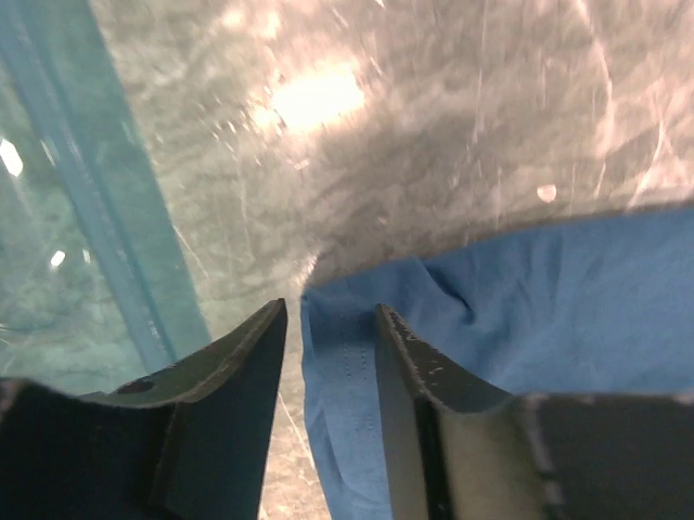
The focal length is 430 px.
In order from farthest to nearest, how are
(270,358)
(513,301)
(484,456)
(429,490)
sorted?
1. (513,301)
2. (270,358)
3. (429,490)
4. (484,456)

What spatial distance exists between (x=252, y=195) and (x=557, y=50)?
123mm

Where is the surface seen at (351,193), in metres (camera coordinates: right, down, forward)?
(0.003, -0.028, 0.169)

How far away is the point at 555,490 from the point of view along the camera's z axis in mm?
29

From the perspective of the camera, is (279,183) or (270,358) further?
(279,183)

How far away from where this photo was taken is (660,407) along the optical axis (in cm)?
3.3

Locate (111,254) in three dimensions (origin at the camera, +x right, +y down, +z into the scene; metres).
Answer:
(-0.106, -0.004, 0.191)

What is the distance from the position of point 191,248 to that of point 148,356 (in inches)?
2.65

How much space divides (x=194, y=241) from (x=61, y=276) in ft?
0.235

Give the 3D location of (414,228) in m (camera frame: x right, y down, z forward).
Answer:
(0.028, -0.014, 0.172)

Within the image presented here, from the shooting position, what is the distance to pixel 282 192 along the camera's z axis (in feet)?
0.562

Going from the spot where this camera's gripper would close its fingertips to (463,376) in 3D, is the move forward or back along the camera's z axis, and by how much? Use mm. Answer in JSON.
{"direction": "back", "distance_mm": 65}

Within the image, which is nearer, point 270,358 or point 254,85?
point 270,358

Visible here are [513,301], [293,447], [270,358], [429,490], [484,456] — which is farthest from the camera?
[293,447]

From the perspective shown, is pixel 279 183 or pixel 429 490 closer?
pixel 429 490

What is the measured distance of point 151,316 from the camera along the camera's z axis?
0.202 m

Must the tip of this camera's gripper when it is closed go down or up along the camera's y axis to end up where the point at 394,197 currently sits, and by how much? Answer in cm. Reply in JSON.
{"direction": "up", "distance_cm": 4.3}

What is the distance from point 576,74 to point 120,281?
204 mm

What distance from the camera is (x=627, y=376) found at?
0.186 m

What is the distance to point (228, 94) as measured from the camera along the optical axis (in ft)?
0.520

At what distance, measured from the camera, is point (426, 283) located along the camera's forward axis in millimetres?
176

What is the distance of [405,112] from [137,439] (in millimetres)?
138

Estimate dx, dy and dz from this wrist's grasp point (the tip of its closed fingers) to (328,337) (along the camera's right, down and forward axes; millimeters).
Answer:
(-2, 16, 40)

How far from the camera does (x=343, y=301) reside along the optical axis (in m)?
0.184

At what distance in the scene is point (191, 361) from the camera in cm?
9.2

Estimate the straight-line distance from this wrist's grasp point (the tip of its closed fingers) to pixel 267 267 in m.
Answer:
0.048

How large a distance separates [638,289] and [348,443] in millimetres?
148
